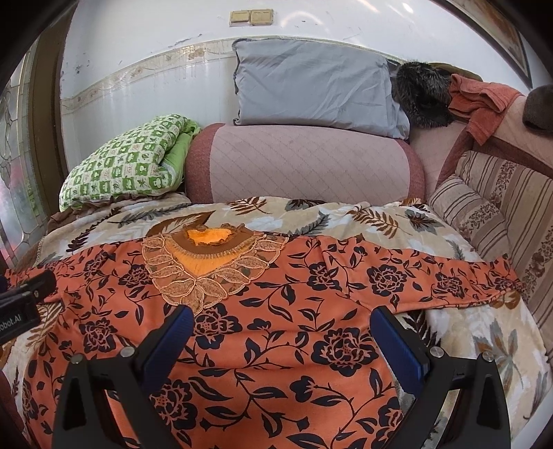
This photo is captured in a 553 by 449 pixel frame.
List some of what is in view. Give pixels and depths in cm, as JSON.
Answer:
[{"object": "pink bolster", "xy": [305, 166], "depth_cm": 56.7}, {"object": "grey pillow", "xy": [317, 90], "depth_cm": 56.5}, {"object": "leaf-print blanket", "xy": [345, 214], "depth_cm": 48.1}, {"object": "green checked pillow", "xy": [120, 162], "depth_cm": 44.9}]

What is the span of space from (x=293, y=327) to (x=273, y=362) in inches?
2.20

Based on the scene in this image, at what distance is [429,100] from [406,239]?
65.5 centimetres

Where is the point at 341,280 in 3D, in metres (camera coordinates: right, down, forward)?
(0.092, 0.056, 0.310)

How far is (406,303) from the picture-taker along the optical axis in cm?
26.6

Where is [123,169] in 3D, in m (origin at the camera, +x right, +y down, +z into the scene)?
(-0.440, -0.206, 0.448)

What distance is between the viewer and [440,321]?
0.222 m

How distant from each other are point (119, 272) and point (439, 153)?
3.278 ft

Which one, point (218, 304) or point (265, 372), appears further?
point (218, 304)

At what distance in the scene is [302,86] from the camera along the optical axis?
0.559 metres

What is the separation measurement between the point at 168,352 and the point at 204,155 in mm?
593

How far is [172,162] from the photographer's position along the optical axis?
536mm

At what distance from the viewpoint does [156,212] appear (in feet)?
1.584

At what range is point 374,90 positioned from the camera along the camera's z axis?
55.7cm

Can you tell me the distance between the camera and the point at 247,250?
372 mm

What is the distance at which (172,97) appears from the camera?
64.5cm

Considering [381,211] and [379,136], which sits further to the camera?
[379,136]

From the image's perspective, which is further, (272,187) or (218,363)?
(272,187)
